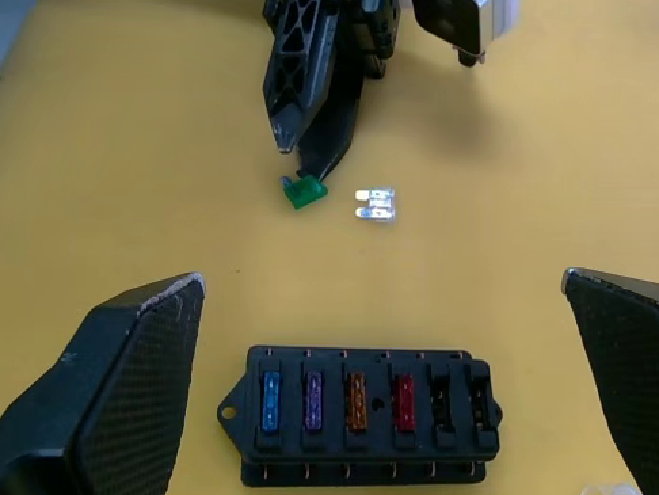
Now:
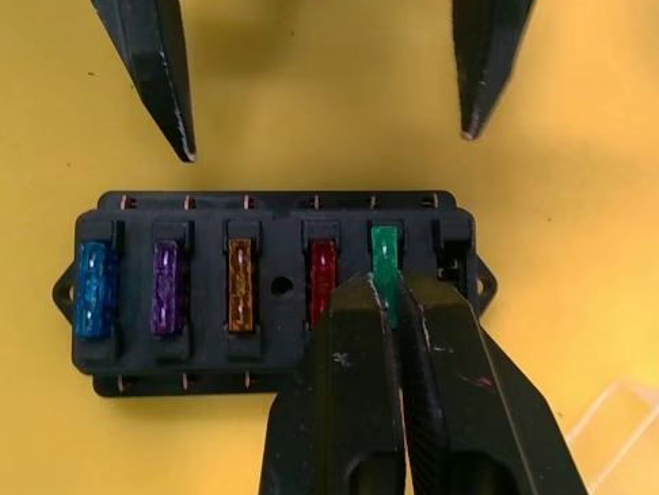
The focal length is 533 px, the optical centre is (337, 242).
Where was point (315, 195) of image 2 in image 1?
[386, 351]
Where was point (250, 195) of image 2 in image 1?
[345, 350]
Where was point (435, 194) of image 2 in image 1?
[459, 352]
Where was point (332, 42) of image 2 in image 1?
[387, 256]
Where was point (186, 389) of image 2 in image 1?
[306, 480]
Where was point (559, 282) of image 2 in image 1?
[541, 414]
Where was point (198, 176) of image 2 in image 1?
[305, 338]
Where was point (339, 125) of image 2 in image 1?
[393, 307]
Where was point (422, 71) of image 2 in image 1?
[443, 275]
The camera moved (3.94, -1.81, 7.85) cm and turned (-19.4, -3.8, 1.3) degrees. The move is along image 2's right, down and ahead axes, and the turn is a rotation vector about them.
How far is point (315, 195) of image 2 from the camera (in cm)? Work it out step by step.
In image 1: (386, 351)
Lens distortion: small
With the camera's turn undone = (386, 351) rotated by (19.4, 3.8, -1.3) degrees = (422, 167)
Disparity in x = 422 - 315 = 107 px
Pixels from centre = 422 - 337 = 85 px
Depth = (focal length × move right - pixels from centre × move ahead) / disparity = (533 × 3.94 - 85 × 7.85) / 107 = (2100.02 - 667.25) / 107 = 1432.77 / 107 = 13.4 cm
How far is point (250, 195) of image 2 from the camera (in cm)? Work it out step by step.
In image 1: (345, 350)
Lens distortion: small
With the camera's turn undone = (345, 350) rotated by (19.4, 3.8, -1.3) degrees = (381, 167)
Disparity in x = 381 - 250 = 131 px
Pixels from centre = 381 - 337 = 44 px
Depth = (focal length × move right - pixels from centre × move ahead) / disparity = (533 × 3.94 - 44 × 7.85) / 131 = (2100.02 - 345.4) / 131 = 1754.62 / 131 = 13.4 cm
